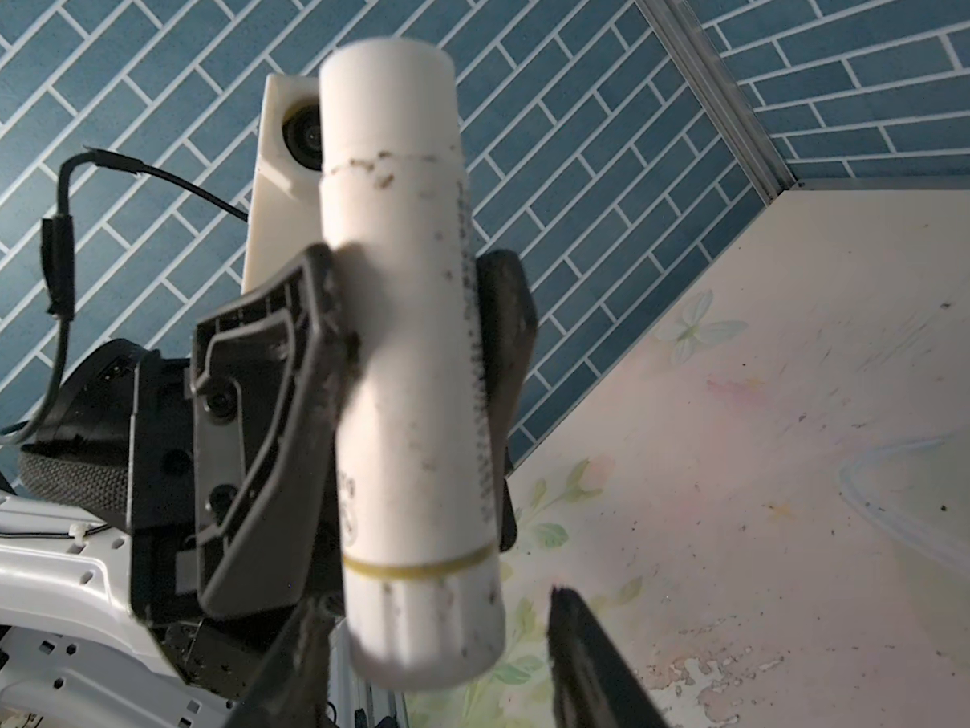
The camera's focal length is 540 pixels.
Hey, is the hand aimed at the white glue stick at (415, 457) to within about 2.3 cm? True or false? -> false
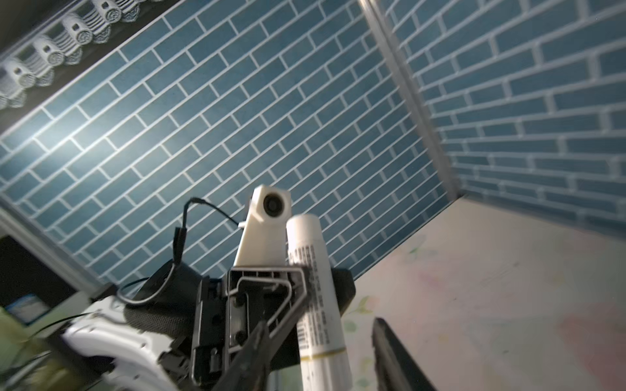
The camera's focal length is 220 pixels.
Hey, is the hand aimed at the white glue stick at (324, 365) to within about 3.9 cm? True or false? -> true
